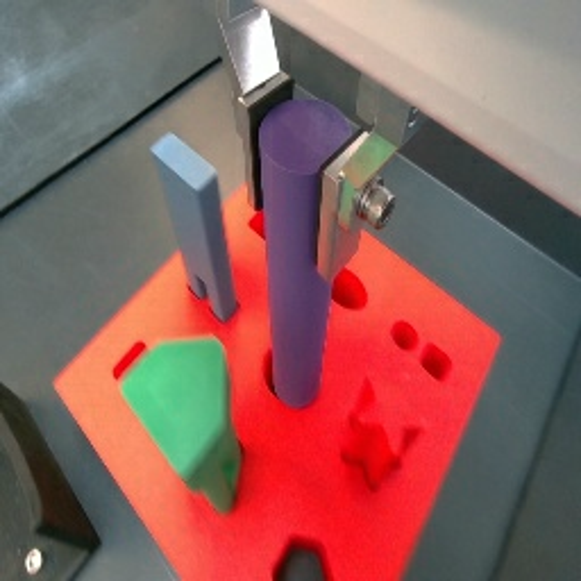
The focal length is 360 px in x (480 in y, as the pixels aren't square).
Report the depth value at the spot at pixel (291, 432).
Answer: 23.1 cm.
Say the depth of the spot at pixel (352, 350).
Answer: 25.7 cm.
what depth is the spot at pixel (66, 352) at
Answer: 31.1 cm.
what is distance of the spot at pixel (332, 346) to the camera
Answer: 25.8 cm.
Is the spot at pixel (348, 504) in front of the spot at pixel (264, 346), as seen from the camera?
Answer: Yep.
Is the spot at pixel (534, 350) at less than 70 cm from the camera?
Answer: Yep.
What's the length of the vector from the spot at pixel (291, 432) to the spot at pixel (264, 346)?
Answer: 5.1 cm.
